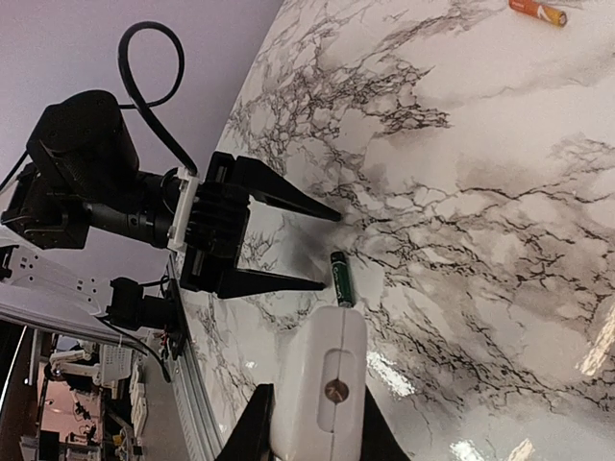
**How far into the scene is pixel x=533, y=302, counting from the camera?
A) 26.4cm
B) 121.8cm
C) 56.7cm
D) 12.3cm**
D) 12.3cm

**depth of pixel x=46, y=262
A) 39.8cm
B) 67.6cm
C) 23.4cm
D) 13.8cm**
A) 39.8cm

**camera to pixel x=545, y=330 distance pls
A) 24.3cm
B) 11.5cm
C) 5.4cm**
B) 11.5cm

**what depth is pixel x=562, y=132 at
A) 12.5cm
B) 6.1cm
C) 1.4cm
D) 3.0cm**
A) 12.5cm

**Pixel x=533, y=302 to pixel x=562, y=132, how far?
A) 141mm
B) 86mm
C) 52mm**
B) 86mm

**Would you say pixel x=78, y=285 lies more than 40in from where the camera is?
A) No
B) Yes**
A) No

